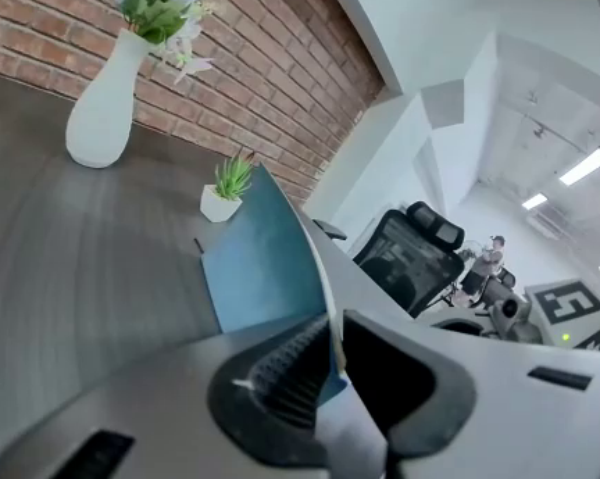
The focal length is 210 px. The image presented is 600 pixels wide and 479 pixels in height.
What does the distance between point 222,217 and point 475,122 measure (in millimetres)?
2930

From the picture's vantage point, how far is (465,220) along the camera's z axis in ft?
14.006

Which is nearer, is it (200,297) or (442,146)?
(200,297)

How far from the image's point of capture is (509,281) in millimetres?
1882

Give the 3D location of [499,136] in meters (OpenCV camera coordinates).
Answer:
(3.700, -1.870, 2.570)

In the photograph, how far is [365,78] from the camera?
77.9cm

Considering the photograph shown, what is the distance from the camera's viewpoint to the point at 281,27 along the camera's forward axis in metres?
0.475

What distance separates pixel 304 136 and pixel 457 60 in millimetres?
846

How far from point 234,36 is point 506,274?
3399 millimetres

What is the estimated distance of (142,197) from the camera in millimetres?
292

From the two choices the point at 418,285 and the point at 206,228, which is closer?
the point at 206,228

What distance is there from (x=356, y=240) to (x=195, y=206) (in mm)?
1235

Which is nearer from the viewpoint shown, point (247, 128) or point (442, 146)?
point (247, 128)

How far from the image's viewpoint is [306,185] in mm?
1061

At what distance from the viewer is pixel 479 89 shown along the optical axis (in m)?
0.758

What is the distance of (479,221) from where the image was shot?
4060mm

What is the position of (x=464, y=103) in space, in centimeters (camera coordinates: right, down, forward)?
(84.8, -70.7, 75.0)
